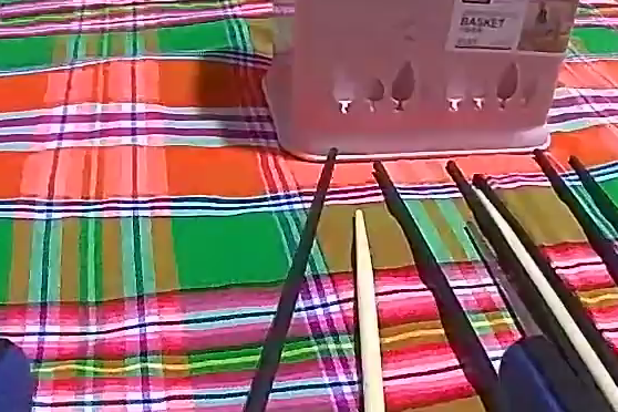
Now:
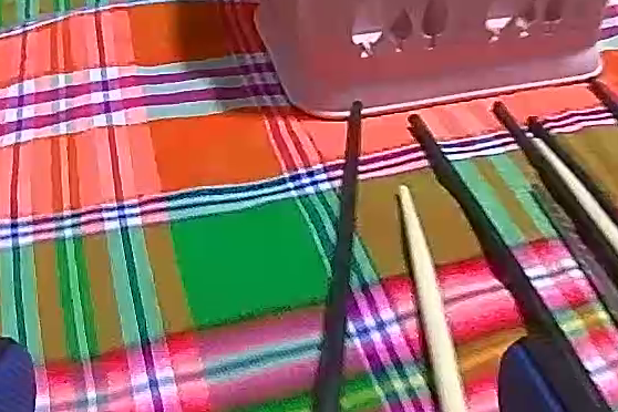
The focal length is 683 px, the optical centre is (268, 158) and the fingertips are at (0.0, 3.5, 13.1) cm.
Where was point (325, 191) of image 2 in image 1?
[297, 209]
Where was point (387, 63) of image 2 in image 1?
[360, 120]
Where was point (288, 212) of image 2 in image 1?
[266, 220]
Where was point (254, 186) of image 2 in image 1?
[242, 200]
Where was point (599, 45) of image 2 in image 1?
[550, 126]
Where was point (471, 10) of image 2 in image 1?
[434, 83]
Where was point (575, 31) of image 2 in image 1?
[525, 110]
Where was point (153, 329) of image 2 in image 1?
[148, 287]
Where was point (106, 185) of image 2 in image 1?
[126, 185]
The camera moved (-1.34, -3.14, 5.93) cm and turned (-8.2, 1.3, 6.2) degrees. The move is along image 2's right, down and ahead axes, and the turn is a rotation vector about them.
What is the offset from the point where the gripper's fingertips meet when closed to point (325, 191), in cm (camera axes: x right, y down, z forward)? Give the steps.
Same point in image 1: (297, 209)
Lens distortion: small
Corrected for the turn = (297, 209) rotated by (8.2, -1.3, -6.2) degrees = (282, 109)
Parallax in y = 109 - 191 = -82 px
Pixels from centre = 109 - 158 = -49 px
Depth = (focal length · move down - pixels from centre · move ahead) / parallax = (683 · (-3.14) - (-49) · 5.93) / (-82) = (-2144.62 - (-290.57)) / (-82) = -1854.05 / (-82) = 22.6 cm
Right of the camera = (x - centre x) · depth / focal length = (325 - 268) · 22.6 / 683 = 1.9 cm
Down from the camera = (y - centre y) · depth / focal length = (191 - 158) · 22.6 / 683 = 1.1 cm
Offset = (right, down, depth) - fingertips = (1.9, 1.1, 22.6) - (0.0, 3.5, 13.1) = (1.9, -2.4, 9.5) cm
Between the fingers? no
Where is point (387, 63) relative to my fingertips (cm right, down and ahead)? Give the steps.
Same point in image 1: (360, 120)
Lens distortion: small
Corrected for the turn = (360, 120) rotated by (8.2, -1.3, -6.2) degrees = (336, 12)
Parallax in x = 336 - 387 = -51 px
Pixels from centre = 336 - 268 = 68 px
Depth = (focal length · move right - pixels from centre · move ahead) / parallax = (683 · (-1.34) - 68 · 5.93) / (-51) = (-915.22 - 403.24) / (-51) = -1318.46 / (-51) = 25.9 cm
Right of the camera = (x - centre x) · depth / focal length = (387 - 268) · 25.9 / 683 = 4.5 cm
Down from the camera = (y - centre y) · depth / focal length = (63 - 158) · 25.9 / 683 = -3.6 cm
Offset = (right, down, depth) - fingertips = (4.5, -3.6, 25.9) - (0.0, 3.5, 13.1) = (4.5, -7.1, 12.8) cm
Between the fingers? no
